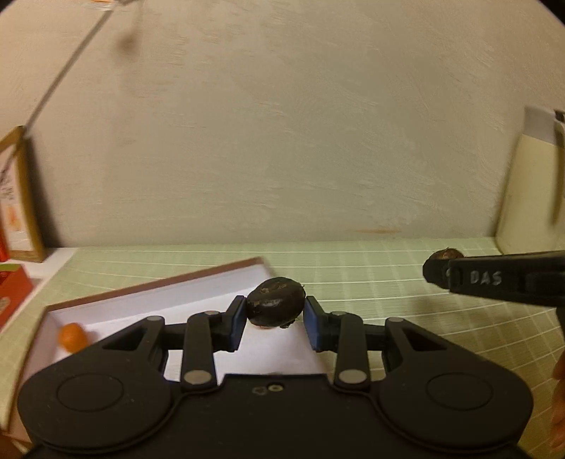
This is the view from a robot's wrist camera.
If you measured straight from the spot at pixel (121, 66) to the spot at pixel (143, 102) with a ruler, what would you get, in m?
0.09
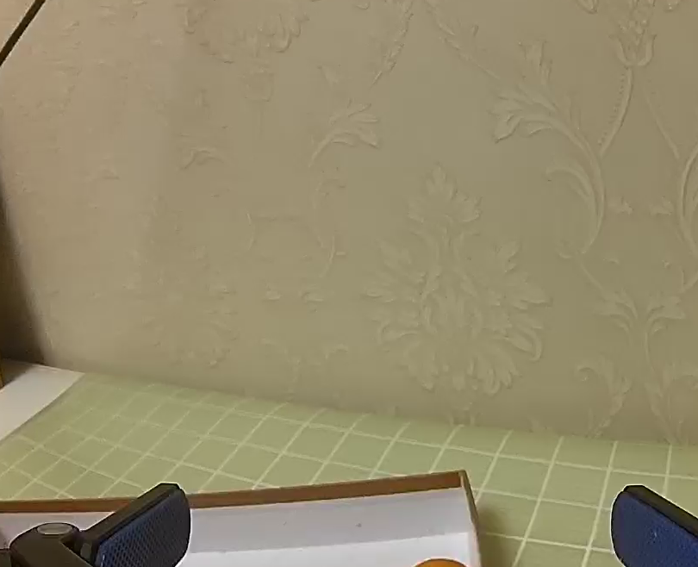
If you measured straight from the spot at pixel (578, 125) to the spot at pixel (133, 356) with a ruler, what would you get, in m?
0.49
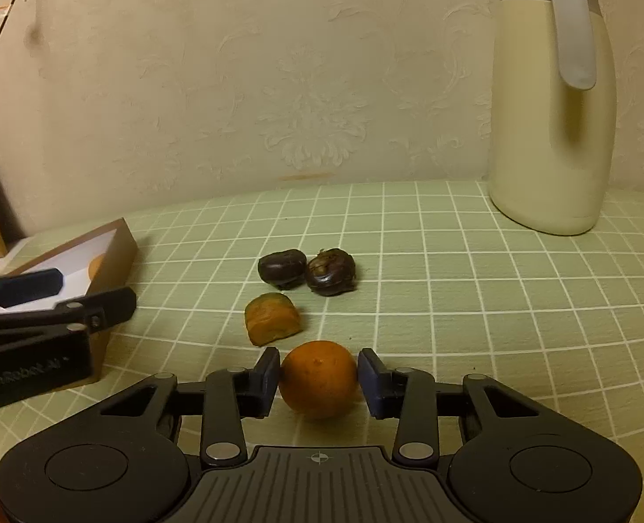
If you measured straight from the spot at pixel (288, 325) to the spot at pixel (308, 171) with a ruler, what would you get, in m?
0.26
